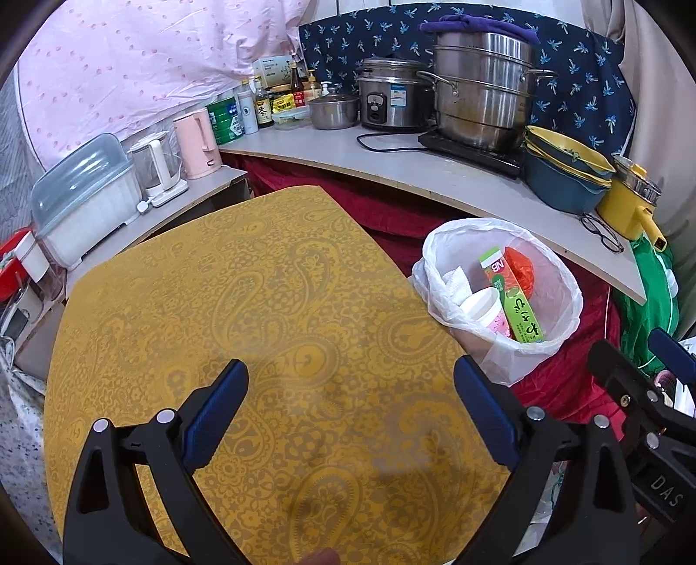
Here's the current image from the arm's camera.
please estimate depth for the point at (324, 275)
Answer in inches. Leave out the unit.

15.0

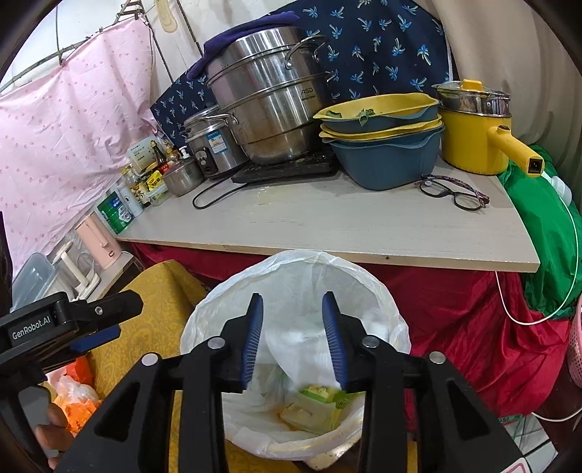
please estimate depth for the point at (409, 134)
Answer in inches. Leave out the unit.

10.6

